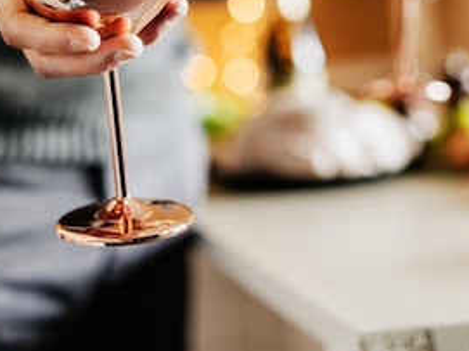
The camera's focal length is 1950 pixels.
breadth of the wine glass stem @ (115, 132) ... 0.3 in.
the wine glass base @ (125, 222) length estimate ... 2.9 in.
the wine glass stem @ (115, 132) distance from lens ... 42.8 in.
